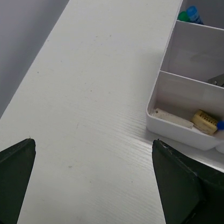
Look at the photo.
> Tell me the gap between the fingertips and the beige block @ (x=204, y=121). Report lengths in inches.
7.4 inches
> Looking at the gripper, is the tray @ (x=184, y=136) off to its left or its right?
right
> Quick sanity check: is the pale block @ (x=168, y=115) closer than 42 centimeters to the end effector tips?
yes
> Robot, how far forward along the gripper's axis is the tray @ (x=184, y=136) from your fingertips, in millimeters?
68 millimeters
